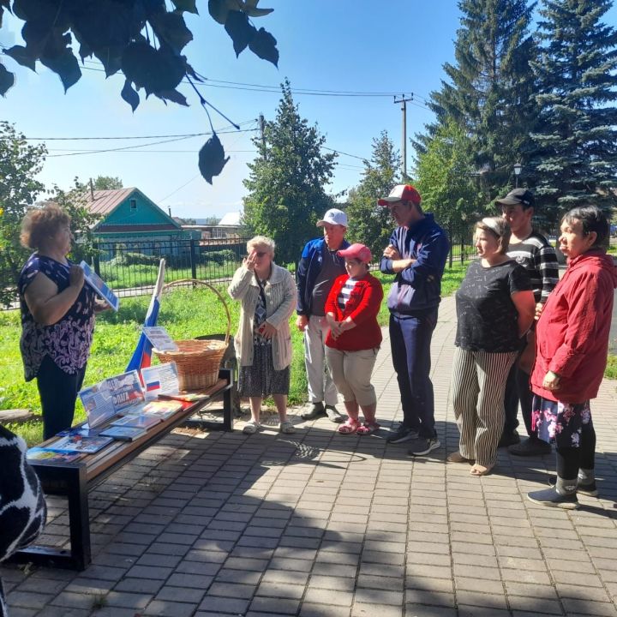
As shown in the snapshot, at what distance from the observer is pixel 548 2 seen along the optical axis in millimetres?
33531

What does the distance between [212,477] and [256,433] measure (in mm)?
1004

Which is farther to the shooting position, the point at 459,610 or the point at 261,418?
the point at 261,418

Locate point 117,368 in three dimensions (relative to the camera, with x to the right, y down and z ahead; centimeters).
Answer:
(-257, 80, 812)

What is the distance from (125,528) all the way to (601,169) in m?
34.5

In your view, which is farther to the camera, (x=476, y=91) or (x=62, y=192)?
(x=476, y=91)

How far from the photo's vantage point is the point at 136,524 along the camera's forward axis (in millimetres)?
3598

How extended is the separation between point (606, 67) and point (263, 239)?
3396cm

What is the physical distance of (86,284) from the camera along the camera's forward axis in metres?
3.98

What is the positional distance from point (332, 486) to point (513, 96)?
38.0 metres

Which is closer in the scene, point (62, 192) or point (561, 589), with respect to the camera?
point (561, 589)

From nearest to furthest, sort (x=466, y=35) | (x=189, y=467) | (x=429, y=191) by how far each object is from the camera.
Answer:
(x=189, y=467) → (x=429, y=191) → (x=466, y=35)

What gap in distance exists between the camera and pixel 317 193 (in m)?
18.4

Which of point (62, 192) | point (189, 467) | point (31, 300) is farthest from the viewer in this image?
point (62, 192)

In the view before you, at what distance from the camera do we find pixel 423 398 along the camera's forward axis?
4.72 m

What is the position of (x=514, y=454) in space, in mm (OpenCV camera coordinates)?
(1625, 1152, 4746)

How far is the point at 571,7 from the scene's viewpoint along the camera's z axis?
33.1 metres

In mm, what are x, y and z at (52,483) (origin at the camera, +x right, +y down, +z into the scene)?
(-1323, 906, 3113)

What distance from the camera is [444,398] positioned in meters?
6.48

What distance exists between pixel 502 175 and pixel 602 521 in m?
36.3

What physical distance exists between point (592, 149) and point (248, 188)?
2314cm

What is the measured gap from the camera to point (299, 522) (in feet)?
11.9

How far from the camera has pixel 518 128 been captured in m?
36.6
